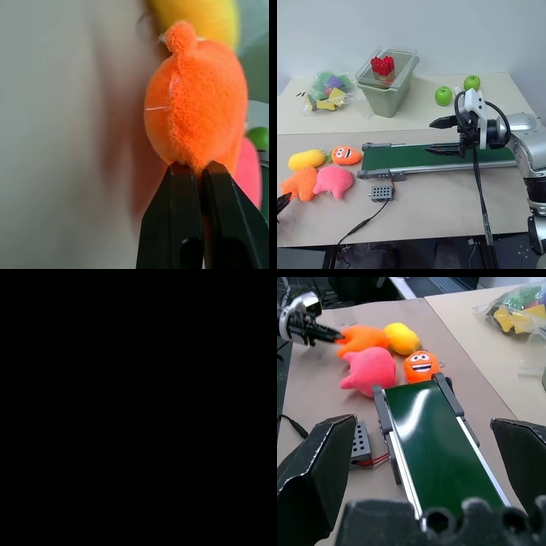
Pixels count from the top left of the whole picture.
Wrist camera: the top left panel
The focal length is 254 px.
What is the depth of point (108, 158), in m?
0.128
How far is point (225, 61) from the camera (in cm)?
9.8
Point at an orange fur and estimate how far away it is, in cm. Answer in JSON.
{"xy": [195, 115], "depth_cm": 8.7}
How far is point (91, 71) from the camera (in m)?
0.117
